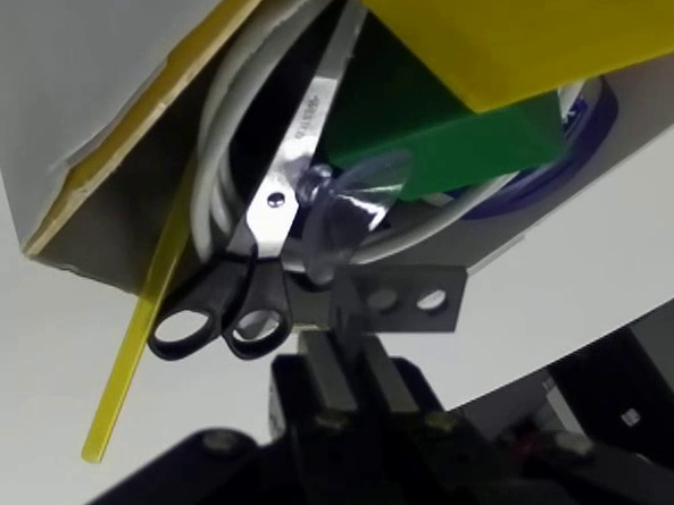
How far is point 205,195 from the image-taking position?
0.706 feet

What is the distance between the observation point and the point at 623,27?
0.467 ft

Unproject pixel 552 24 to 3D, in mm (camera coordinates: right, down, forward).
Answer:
(36, -39, 147)

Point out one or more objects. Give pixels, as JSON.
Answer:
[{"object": "bracket", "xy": [407, 316]}]

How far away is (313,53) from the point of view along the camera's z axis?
19.6 centimetres

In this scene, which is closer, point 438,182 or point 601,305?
point 438,182

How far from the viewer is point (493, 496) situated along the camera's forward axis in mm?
104

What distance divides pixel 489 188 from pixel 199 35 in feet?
0.43

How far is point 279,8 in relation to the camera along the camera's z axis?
0.591 feet

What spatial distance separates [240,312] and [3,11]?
0.12 metres

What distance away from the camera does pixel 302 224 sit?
0.24 m

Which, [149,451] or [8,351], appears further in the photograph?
[149,451]

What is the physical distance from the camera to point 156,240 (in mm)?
257

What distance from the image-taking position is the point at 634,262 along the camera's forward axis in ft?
2.18

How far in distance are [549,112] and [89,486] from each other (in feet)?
1.71

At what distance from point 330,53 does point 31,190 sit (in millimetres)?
86

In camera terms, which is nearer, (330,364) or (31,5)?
(330,364)

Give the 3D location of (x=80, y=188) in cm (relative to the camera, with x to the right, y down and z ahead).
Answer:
(-6.5, -1.6, 19.1)
